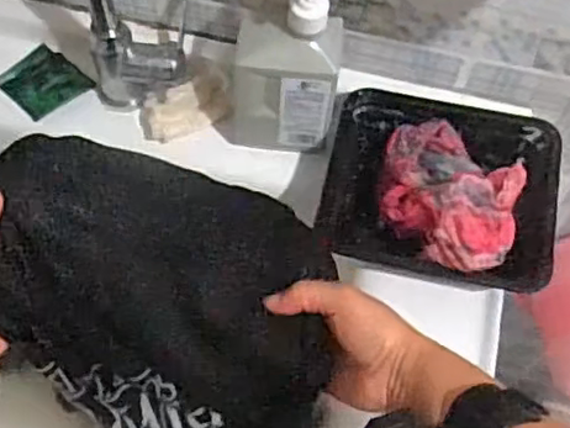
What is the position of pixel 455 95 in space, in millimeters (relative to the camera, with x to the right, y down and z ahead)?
(161, -112, 714)

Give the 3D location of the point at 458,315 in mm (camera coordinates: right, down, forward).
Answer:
(154, 90, 667)

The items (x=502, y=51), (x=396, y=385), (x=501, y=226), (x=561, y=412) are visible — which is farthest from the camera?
(x=561, y=412)

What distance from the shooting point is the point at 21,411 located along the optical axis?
0.697m

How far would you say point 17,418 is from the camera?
0.691m

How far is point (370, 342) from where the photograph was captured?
47.2 centimetres

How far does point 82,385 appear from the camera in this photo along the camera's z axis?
1.561ft

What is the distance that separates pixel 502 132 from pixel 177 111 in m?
0.308

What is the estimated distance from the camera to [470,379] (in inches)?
17.43

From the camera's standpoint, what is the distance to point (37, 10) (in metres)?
0.770

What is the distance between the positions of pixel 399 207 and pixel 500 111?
0.567ft

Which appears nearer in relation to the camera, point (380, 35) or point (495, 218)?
point (495, 218)

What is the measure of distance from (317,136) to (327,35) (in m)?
0.101

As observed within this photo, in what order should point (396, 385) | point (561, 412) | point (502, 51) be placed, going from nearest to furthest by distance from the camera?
1. point (396, 385)
2. point (502, 51)
3. point (561, 412)

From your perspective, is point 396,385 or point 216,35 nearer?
point 396,385

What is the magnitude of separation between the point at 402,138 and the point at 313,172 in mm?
85

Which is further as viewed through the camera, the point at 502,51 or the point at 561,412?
the point at 561,412

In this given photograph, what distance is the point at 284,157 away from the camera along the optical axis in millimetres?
741

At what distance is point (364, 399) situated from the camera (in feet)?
1.580

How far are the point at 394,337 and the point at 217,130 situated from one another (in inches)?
13.25

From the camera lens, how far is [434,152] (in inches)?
26.39

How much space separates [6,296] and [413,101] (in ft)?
1.439

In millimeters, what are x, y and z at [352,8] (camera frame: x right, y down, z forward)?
(60, -186, 679)
